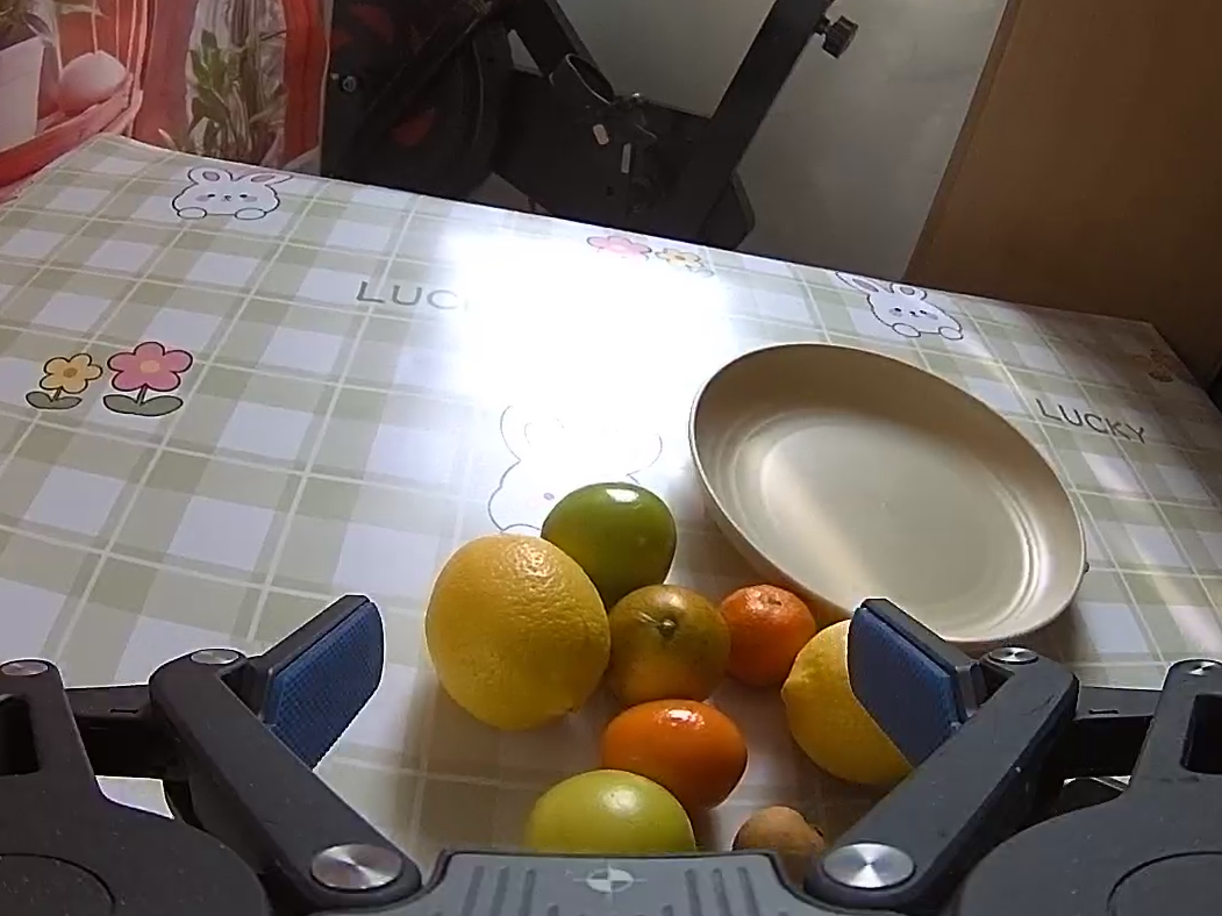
Q1. Does the bigger lemon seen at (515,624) come in narrower than 2.8 centimetres? (Y/N)
A1. N

Q2. depth relative to the camera, the small orange seen at (684,745) vs the plate seen at (851,472): farther or closer?
A2. closer

Q3. Moving the plate seen at (851,472) so it sits at the bigger lemon: farther from the camera, or closer to the camera?
A3. closer

Q4. quick one: does the green fruit seen at (606,808) move right or left to get to the plate seen at (851,472)?
A4. right

